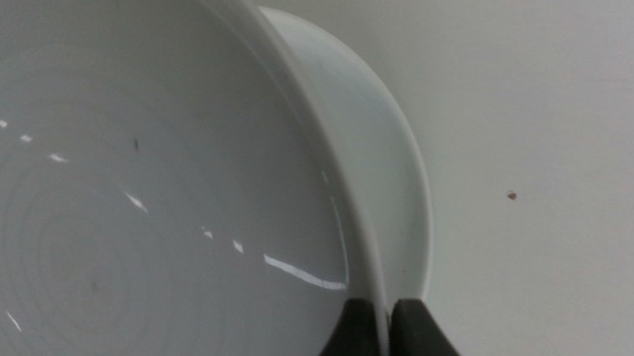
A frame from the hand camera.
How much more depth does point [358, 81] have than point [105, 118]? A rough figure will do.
4 in.
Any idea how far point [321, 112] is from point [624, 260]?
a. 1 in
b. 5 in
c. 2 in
b. 5 in
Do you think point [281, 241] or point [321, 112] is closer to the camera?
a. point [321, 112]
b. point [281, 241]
b. point [281, 241]
